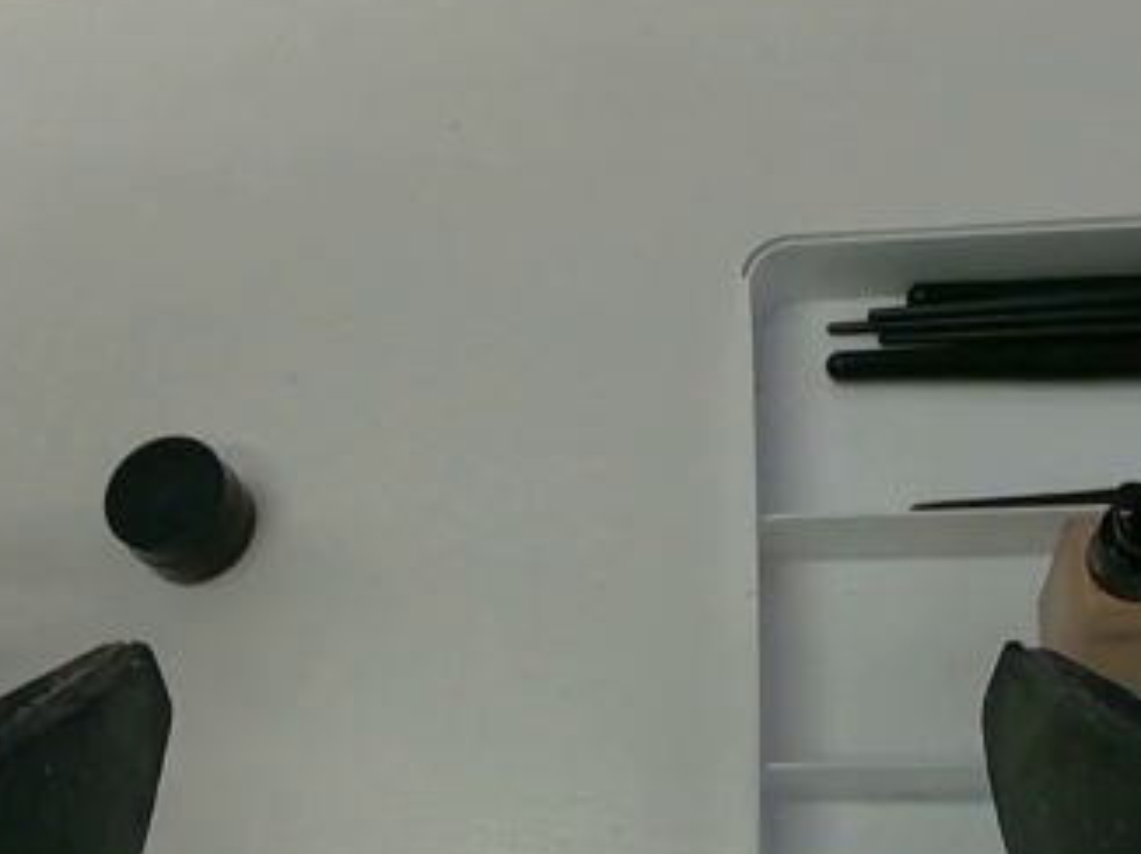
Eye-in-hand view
To shift a digital zoom from framing the tan square bottle located at <1118, 586> to framing the dark cap located at <183, 516>, which horizontal direction must the view pan in the image, right or left?
=> left
Seen by the camera, which item is not farther left, the dark cap located at <183, 516> or the tan square bottle located at <1118, 586>?
=> the tan square bottle
